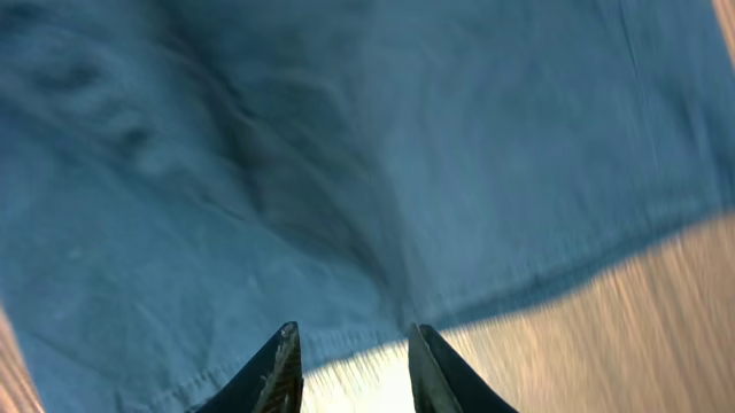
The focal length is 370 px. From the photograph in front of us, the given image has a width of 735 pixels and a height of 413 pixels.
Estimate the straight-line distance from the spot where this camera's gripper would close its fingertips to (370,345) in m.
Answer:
0.103

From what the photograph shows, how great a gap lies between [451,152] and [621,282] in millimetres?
118

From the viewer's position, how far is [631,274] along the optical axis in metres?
0.199

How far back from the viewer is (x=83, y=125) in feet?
0.561

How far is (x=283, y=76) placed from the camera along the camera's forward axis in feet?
0.579

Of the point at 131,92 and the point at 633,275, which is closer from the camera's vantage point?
the point at 131,92

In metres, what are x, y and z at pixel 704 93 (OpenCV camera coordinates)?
(0.179, -0.059, 0.195)

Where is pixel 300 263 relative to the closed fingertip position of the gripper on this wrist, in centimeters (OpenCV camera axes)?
(-3.1, -0.6, 8.9)

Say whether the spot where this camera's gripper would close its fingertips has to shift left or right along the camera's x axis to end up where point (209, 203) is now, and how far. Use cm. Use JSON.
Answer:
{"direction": "left", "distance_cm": 7.3}

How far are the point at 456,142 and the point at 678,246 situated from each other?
0.136 metres

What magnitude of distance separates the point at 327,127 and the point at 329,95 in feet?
0.050

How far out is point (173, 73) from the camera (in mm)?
172

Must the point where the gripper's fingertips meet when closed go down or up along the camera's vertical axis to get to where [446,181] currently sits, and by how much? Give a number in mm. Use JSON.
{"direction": "up", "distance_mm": 47}

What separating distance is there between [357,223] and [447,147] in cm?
5.9

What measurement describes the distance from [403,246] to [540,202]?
7.5cm

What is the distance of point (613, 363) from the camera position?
202 mm

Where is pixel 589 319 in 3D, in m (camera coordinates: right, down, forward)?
(0.122, 0.062, 0.199)

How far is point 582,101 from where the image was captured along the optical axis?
0.626ft

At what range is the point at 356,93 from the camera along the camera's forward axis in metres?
0.180

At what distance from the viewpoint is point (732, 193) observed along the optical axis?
0.654 ft

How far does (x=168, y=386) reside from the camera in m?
0.186

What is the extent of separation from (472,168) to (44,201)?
20.7 cm

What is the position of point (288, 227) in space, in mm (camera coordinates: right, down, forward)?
(-37, 11, 182)
